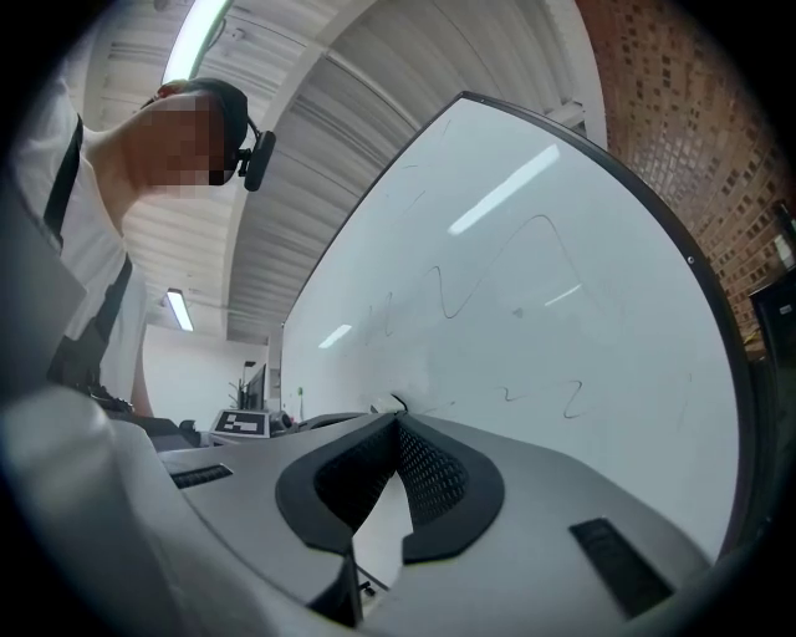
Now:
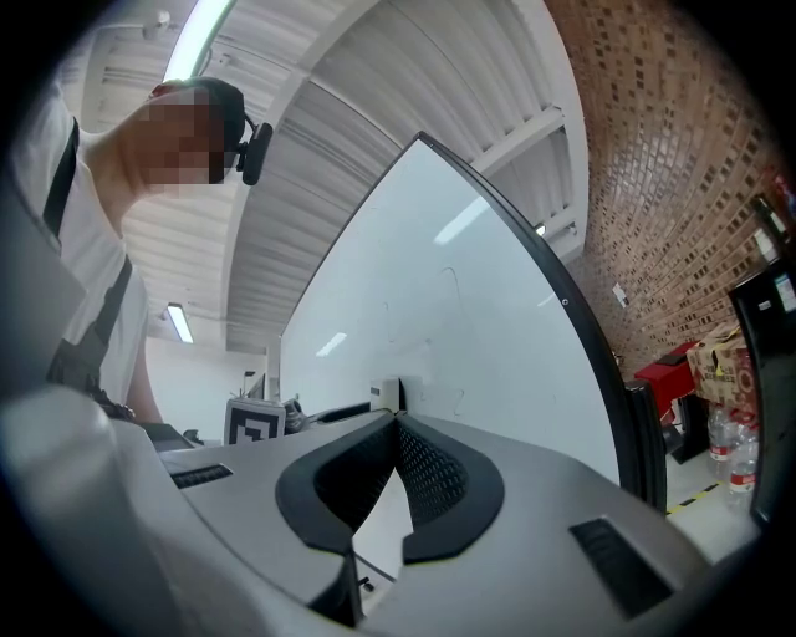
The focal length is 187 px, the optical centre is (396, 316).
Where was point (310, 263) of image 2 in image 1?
[315, 249]
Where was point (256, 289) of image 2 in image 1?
[259, 276]
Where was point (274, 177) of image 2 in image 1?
[283, 157]
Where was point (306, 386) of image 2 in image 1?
[308, 379]
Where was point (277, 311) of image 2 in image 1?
[280, 301]
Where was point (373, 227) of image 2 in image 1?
[410, 182]
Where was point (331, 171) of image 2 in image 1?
[343, 152]
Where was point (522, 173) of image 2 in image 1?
hidden
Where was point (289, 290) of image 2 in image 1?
[292, 278]
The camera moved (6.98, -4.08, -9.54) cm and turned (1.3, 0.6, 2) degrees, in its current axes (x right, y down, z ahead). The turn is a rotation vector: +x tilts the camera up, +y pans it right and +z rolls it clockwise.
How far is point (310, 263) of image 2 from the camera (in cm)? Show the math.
Same point in image 1: (315, 249)
Lens distortion: small
With the camera's turn undone = (315, 249) rotated by (-1.3, -0.6, -2) degrees = (311, 256)
Parallax in y = 256 - 263 = -7 px, too small to triangulate
Estimated depth ≈ 226.8 cm
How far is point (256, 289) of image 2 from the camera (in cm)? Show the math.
Same point in image 1: (259, 276)
Lens distortion: too large to triangulate
Estimated depth ≈ 236.3 cm
